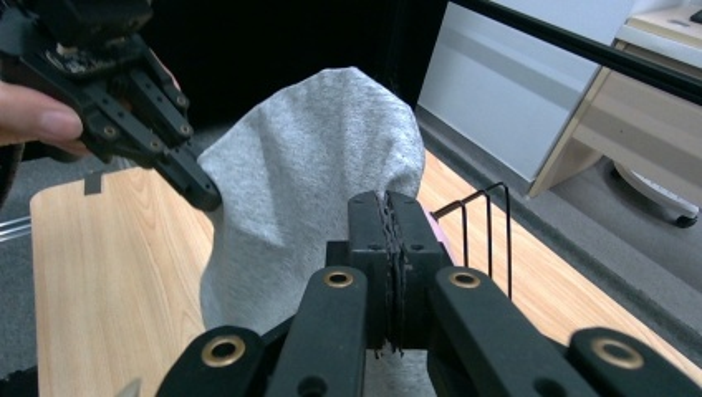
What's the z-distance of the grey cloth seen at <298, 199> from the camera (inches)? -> About 6.5 inches.
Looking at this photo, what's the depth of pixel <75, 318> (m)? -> Pixel <75, 318> sits about 0.371 metres away.
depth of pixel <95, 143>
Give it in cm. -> 18.8 centimetres or so.
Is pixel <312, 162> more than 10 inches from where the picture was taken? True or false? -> False
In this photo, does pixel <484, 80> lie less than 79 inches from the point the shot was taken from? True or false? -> True
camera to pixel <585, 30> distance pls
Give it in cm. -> 116.7 centimetres, roughly.
